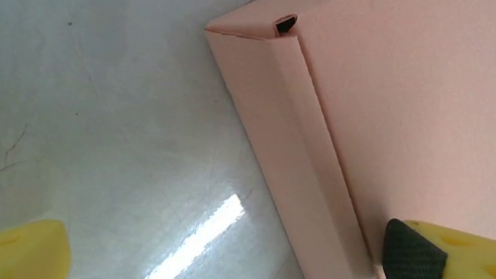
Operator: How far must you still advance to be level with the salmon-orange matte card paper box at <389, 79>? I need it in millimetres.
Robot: 11 millimetres.
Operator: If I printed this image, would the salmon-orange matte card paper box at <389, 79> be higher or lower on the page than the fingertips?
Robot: Higher.
